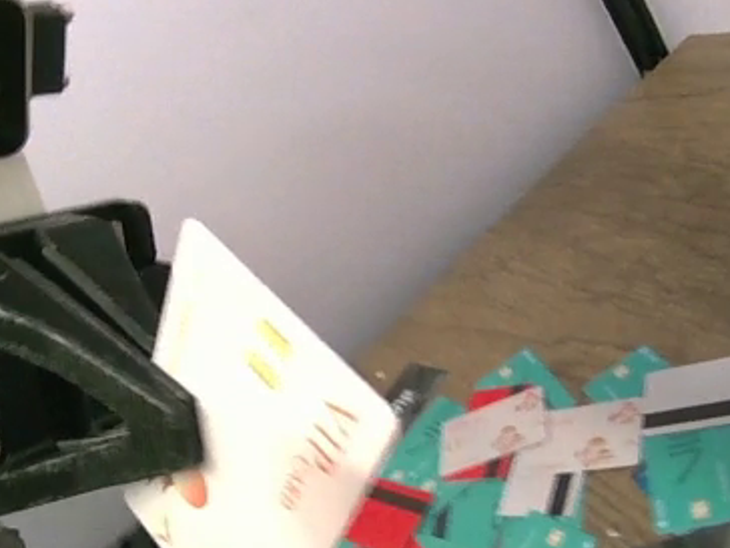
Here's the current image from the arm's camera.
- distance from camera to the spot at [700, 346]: 51.7 centimetres
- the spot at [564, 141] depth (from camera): 89.2 centimetres
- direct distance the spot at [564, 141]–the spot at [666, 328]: 39.3 centimetres
